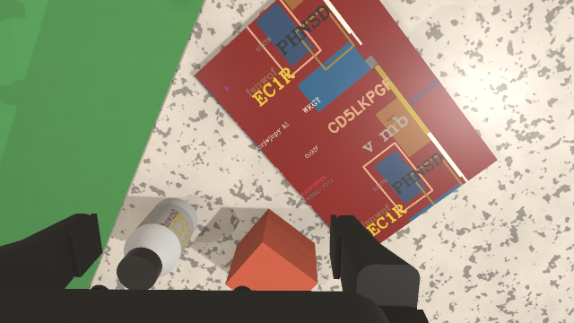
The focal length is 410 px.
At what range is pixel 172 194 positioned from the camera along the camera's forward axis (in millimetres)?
389

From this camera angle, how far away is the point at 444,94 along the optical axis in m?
0.346

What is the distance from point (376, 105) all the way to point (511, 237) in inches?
7.43

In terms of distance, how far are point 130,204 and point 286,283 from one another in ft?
0.563

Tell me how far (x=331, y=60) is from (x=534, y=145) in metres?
0.199

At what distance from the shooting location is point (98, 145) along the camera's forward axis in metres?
1.351

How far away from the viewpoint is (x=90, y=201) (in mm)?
1409

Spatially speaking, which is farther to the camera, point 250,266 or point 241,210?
point 241,210

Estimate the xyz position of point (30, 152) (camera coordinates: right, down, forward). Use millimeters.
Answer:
(-855, -31, 1364)

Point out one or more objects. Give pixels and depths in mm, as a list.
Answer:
- book [346, 111]: 352 mm
- block [273, 257]: 328 mm
- bottle [157, 244]: 317 mm

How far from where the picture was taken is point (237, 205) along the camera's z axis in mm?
390

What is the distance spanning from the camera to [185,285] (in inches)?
16.42

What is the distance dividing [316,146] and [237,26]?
12.3cm

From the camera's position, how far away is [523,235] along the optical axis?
1.282 ft

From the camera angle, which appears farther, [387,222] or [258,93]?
[387,222]

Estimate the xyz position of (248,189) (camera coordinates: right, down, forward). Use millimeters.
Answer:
(-36, 27, 385)

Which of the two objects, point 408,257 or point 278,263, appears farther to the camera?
point 408,257

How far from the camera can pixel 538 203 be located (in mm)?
381
